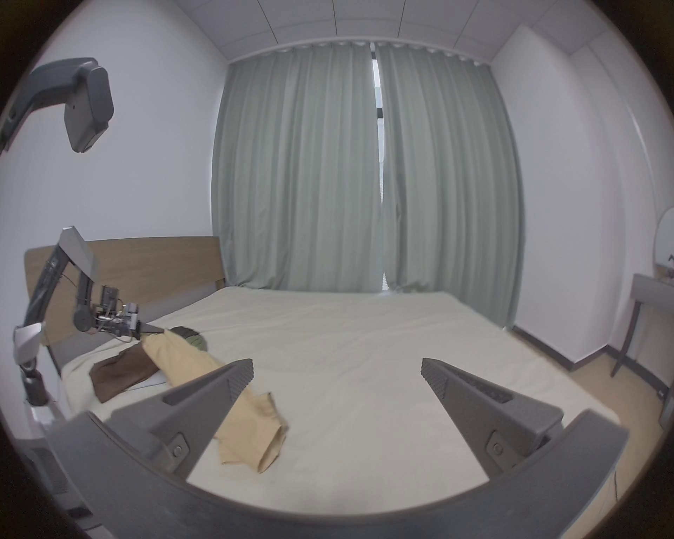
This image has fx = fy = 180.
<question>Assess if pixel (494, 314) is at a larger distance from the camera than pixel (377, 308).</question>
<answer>yes</answer>
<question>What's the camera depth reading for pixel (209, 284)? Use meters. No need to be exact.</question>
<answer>1.4m</answer>
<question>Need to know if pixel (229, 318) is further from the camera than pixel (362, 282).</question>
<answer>no</answer>
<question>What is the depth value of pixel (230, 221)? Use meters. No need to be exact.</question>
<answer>1.5m</answer>
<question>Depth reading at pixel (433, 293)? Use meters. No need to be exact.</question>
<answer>1.4m</answer>
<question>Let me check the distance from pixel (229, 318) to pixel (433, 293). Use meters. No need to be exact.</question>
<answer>1.5m</answer>
